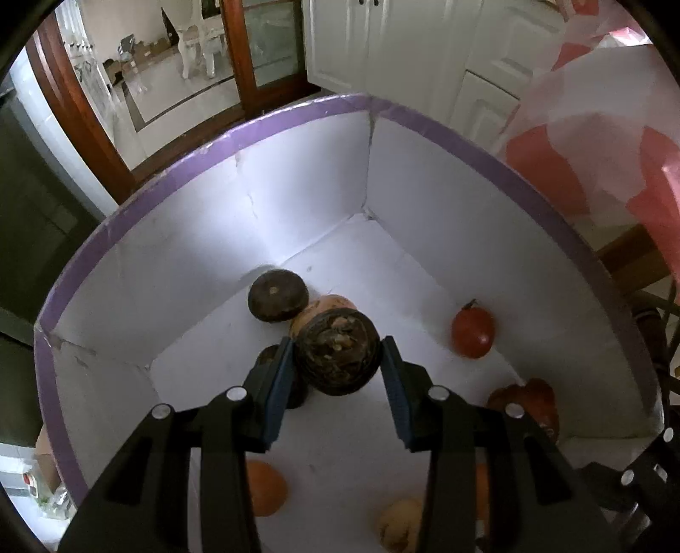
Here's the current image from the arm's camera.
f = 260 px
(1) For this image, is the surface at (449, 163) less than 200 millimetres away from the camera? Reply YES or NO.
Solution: YES
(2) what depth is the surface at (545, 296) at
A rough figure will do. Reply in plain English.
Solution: 115 millimetres or so.
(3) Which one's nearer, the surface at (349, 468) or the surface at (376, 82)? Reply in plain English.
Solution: The surface at (349, 468), I think.
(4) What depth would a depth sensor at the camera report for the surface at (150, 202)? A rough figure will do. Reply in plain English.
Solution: Roughly 98 millimetres from the viewpoint.
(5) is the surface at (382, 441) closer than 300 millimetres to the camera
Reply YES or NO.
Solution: YES
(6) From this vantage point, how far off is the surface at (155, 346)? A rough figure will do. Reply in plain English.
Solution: About 157 millimetres from the camera.
